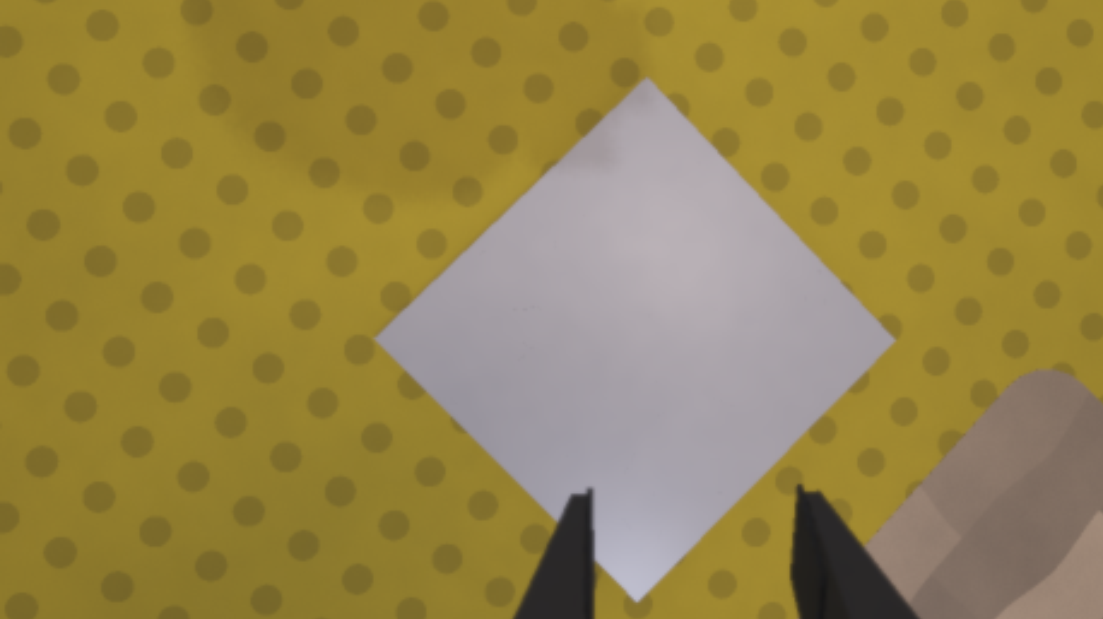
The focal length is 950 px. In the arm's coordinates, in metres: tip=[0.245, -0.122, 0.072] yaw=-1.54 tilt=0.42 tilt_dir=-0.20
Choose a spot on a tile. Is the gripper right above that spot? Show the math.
Tile: pixel (636, 338)
Where the gripper would land: (604, 358)
Gap right in the image ≈ 0.009 m
Gap up in the image ≈ 0.006 m
Image right, in the arm's axes = (cos(yaw), sin(yaw)) = (cos(-1.54), sin(-1.54)) = (0.031, -1.000)
Image up, in the arm's axes = (-sin(yaw), cos(yaw)) = (1.000, 0.031)
Move = gap right · image right + gap up · image up = 0.009 · (0.031, -1.000) + 0.006 · (1.000, 0.031) = (0.006, -0.009) m
Target = tip + move = (0.245, -0.122) + (0.006, -0.009) = (0.251, -0.131) m
Length of the move = √(0.006² + (-0.009)²) = 0.011 m
Lined up (within 0.02 m)? 0.011 < 0.02, so yes
